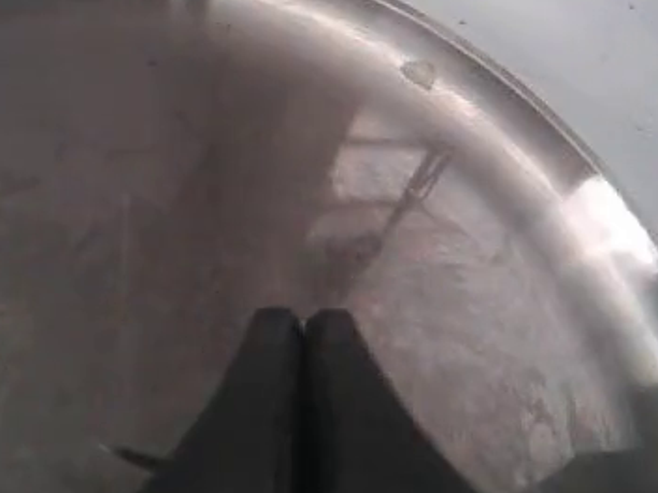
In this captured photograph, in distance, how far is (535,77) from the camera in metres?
0.275

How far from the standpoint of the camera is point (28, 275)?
181 millimetres

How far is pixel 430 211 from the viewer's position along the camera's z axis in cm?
23.2

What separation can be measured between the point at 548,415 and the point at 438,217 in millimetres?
53

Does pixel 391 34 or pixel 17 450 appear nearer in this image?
pixel 17 450

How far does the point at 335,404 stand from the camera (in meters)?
0.093

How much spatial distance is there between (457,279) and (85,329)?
0.303 ft

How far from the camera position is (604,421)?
0.237 metres

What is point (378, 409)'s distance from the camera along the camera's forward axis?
9.3cm

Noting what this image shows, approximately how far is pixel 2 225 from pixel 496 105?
0.436 ft

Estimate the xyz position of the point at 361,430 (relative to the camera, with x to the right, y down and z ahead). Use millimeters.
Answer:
(3, 17, 89)

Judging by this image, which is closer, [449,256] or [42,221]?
[42,221]

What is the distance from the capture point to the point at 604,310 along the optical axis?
247 mm

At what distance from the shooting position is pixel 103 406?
18.1cm

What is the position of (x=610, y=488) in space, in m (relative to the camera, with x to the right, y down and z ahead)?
(0.066, 0.056, 0.230)

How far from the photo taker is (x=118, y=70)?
0.205 metres

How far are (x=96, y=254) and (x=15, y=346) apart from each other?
0.024m

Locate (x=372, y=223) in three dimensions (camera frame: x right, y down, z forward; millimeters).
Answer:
(11, -6, 223)

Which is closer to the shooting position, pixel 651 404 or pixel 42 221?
pixel 42 221

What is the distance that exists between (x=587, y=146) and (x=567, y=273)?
4.3 centimetres
